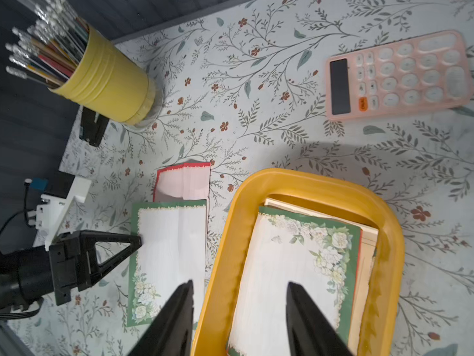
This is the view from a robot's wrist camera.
<question>How wide must the gripper open to fit around the pink calculator @ (411, 76)? Roughly is fine. Say it as you would aloud.</question>
<answer>nine centimetres</answer>
<question>Figure out whether the pink calculator @ (411, 76) or the stationery paper @ (168, 262) is nearer the camera.</question>
<answer>the pink calculator</answer>
<question>Estimate the real-world distance between the pink calculator @ (411, 76) and the stationery paper @ (168, 262). Roughly is fine. Say it as you would aloud.</question>
<answer>forty-one centimetres</answer>
